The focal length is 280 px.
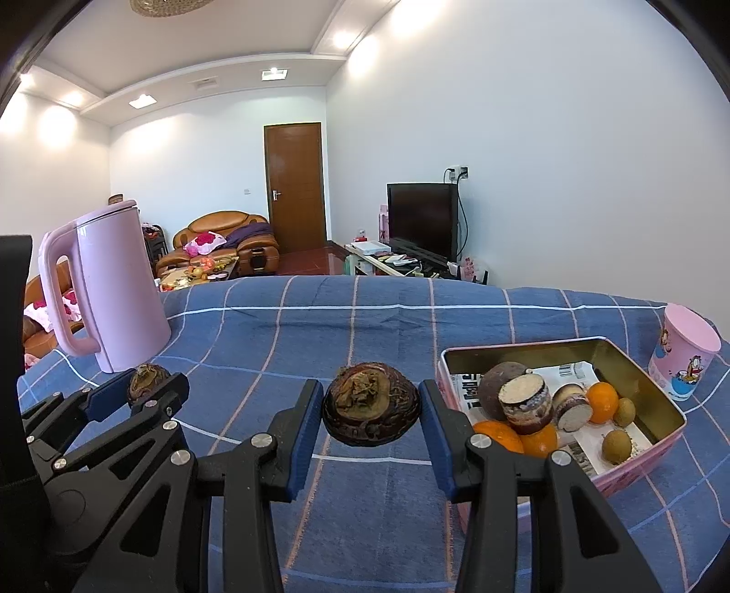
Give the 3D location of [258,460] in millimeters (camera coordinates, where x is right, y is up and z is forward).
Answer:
(-31, -41, 67)

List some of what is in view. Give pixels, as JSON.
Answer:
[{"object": "pink tin", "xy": [636, 380]}]

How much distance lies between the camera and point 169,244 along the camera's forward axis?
130.14 inches

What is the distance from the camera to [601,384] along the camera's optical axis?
0.590 ft

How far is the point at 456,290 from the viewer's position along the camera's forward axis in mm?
313

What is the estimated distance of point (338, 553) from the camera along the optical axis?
115 mm

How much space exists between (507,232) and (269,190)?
3.593 metres

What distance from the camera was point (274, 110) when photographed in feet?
10.686

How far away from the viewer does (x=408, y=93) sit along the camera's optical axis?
5.486ft

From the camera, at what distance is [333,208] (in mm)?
3935

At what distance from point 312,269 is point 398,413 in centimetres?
336.8

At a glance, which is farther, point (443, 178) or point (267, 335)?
point (443, 178)

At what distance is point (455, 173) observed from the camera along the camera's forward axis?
1466 mm

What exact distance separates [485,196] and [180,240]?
11.815ft

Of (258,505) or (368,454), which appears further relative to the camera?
(368,454)

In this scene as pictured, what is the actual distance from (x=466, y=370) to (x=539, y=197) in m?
1.181

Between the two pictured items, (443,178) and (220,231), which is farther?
(220,231)

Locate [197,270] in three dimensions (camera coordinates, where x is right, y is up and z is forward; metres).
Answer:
(-1.212, 0.311, 1.717)
